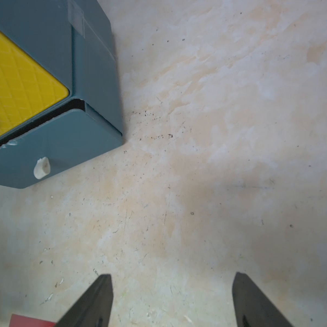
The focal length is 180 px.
Along the viewing direction, how far away is the bottom drawer at pixel (40,153)?
(a) 4.6 cm
(b) 20.5 cm
(c) 9.7 cm
(d) 43.2 cm
b
Is the bottom drawer at pixel (40,153) left or right of the gripper, and by how much?
(a) 15.2 cm to the right
(b) 15.2 cm to the left
b
From the gripper's perspective, how far above or below its aim is the bottom drawer at pixel (40,153)?
1.3 cm up
